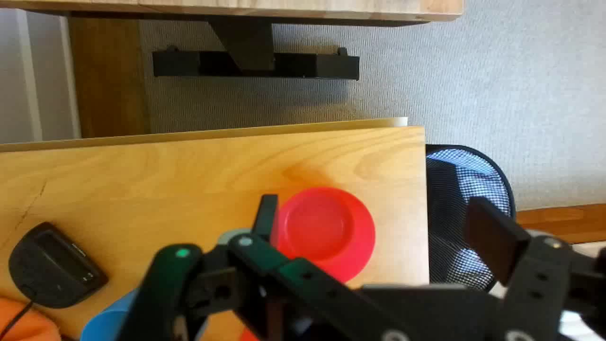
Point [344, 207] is 4.6 centimeters above the work surface.
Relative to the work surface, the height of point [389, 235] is 0.0 centimeters.
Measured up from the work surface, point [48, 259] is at 3.2 centimeters.
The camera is 42.9 centimeters above the work surface.
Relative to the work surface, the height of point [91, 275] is 2.2 centimeters.
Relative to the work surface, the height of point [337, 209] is 4.2 centimeters.
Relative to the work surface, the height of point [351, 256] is 6.1 centimeters.
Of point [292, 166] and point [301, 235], point [301, 235] is higher.
